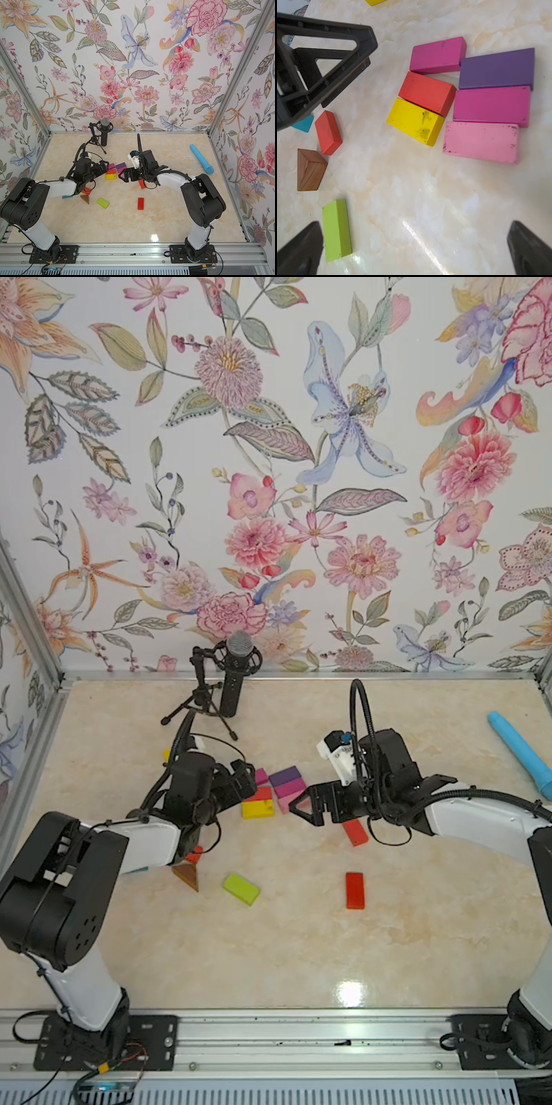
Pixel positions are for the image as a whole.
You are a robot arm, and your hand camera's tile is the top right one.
how to center the jaws on the purple rectangular brick at (497, 68)? left or right, up or down, how much
No need to be exact.
Shift it 3 inches to the right and 2 inches up.
What planar nudge makes the fingers point straight at the red rectangular brick at (428, 93)? No need to be exact.
0 inches to the right and 1 inch up to line up with the red rectangular brick at (428, 93).
How do I reposition the tool tip sideways and up or down so it's aimed at the pale pink brick at (481, 141)? No need to be exact.
The offset is 2 inches to the right and 0 inches up.
Before grasping, in my camera's picture, do I need to go up or down to point straight at the skewed magenta brick at (437, 54)?
Up, in the image.
